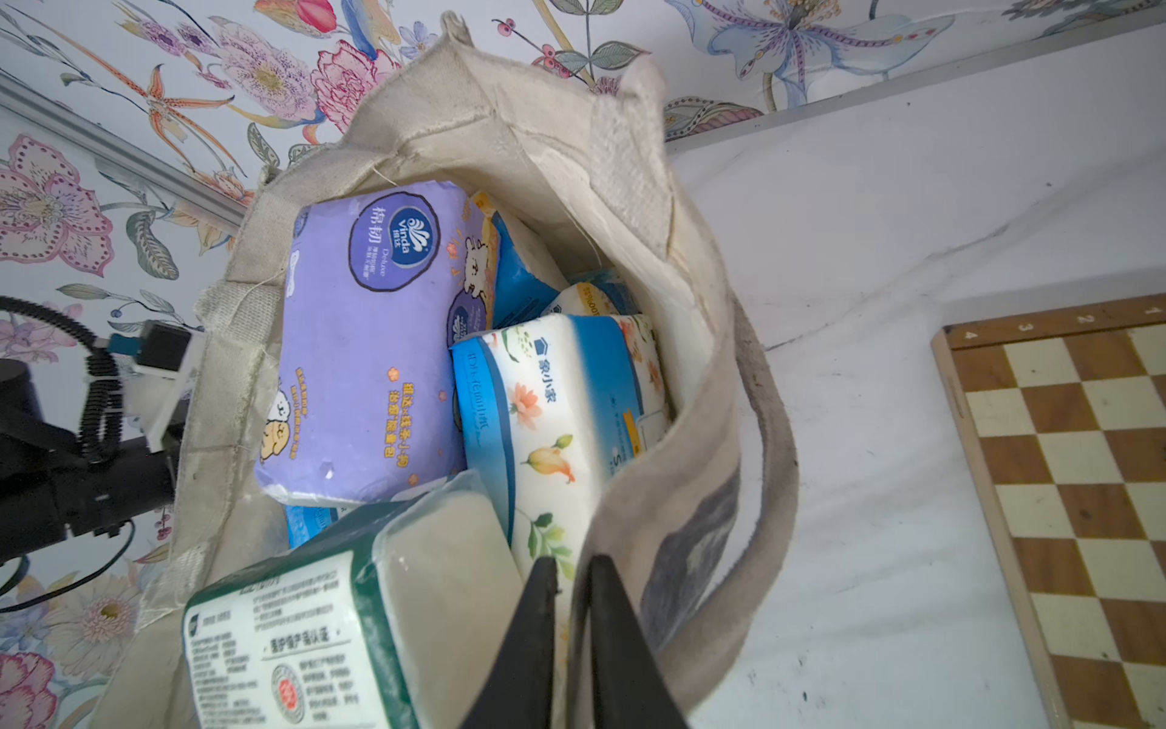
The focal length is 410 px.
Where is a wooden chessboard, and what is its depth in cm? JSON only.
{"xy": [1054, 381], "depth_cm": 23.8}
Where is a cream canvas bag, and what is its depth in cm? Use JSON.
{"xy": [475, 119], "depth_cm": 17.2}
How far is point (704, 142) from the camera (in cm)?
44.0
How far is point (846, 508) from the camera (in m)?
0.290
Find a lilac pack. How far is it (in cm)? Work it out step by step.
Location: (395, 254)
Edge pixels: (356, 502), (406, 185)
Size in pixels = √((406 − 356)² + (502 − 185)²) = 321 px
True size ≈ 13.1 cm
Depth = focal length × true size / size in pixels = 410 × 13.1 / 321 = 16.7 cm
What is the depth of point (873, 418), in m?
0.298
